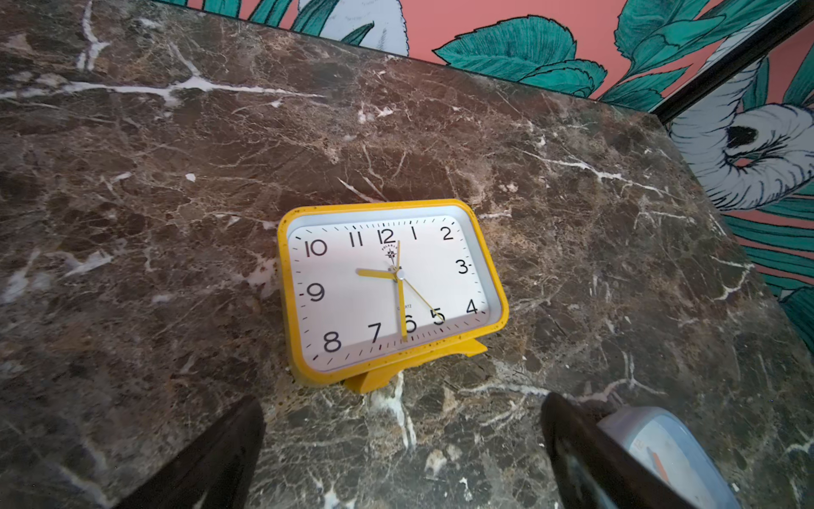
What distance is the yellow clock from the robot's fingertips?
about 9.9 cm
